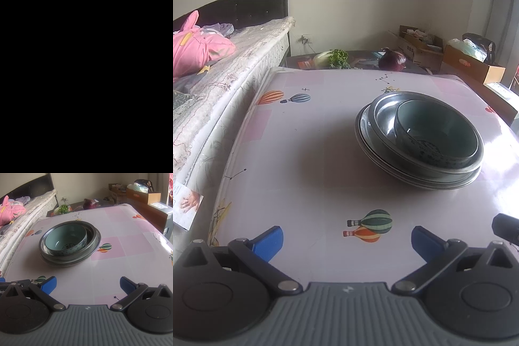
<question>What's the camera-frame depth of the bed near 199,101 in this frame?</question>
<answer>~304 millimeters.</answer>
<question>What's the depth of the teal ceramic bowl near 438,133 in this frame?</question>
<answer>~269 millimeters.</answer>
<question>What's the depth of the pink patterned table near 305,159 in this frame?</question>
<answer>~278 millimeters.</answer>
